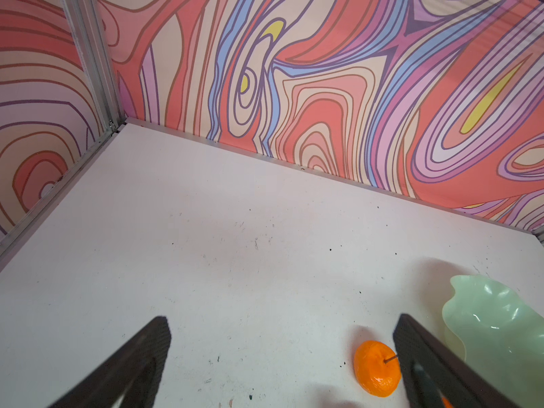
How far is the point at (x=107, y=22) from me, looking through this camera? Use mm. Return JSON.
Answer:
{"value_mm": 407}
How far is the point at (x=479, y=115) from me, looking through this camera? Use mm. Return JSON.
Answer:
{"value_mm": 459}
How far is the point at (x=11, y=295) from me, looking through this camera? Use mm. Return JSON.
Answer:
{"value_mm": 282}
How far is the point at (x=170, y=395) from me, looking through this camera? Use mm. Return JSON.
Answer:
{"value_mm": 262}
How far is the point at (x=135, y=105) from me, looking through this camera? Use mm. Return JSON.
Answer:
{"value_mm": 511}
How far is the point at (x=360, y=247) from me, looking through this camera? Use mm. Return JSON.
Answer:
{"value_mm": 451}
